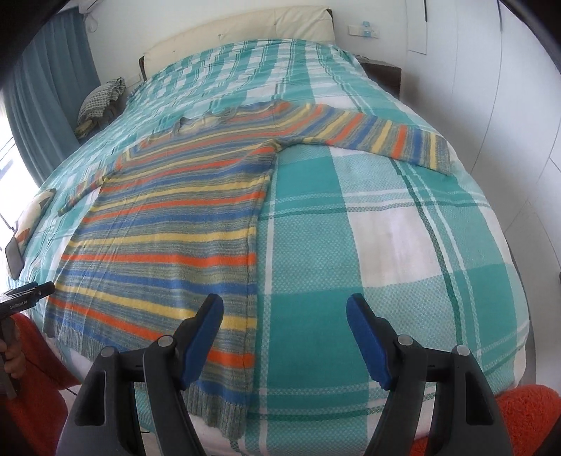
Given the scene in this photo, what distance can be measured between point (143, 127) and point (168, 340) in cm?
77.6

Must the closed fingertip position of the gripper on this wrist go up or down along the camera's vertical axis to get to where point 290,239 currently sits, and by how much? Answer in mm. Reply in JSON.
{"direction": "up", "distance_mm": 38}

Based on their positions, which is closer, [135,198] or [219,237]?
[219,237]

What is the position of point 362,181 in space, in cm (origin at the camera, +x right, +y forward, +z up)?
(8.7, 22.1, 6.6)

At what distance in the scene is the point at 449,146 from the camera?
0.258 m

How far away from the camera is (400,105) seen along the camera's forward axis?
351 millimetres

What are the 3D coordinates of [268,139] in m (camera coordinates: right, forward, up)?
(-0.024, 0.304, 0.156)

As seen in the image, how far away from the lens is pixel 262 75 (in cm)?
77.9

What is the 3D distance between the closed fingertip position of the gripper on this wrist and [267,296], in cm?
3.8

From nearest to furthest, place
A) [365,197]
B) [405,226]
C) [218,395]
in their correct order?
1. [218,395]
2. [405,226]
3. [365,197]

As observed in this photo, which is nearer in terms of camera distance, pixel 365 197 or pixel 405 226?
pixel 405 226

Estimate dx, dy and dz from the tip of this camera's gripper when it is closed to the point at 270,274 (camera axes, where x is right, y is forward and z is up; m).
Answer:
(-0.012, 0.044, 0.009)

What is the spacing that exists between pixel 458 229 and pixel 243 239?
8.44 inches

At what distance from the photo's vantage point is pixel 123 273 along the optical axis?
0.618 feet

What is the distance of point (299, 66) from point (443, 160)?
989mm

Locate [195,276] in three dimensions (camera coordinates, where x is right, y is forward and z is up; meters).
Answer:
(-0.078, 0.178, -0.032)

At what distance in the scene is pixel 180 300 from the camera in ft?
0.537

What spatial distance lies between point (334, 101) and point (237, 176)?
0.287 metres

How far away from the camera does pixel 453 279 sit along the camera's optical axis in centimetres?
13.9

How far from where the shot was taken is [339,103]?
0.361m

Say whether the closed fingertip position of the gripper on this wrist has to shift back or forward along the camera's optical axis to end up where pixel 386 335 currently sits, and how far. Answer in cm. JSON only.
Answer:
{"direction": "back", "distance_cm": 5.5}

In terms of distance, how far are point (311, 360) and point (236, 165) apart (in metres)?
0.241

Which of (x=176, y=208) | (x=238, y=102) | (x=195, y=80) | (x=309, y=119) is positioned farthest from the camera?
(x=195, y=80)

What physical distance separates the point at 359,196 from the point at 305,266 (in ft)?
0.314

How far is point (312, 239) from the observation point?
0.189m

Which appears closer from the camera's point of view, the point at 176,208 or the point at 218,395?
the point at 218,395

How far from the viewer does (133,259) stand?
19.8cm
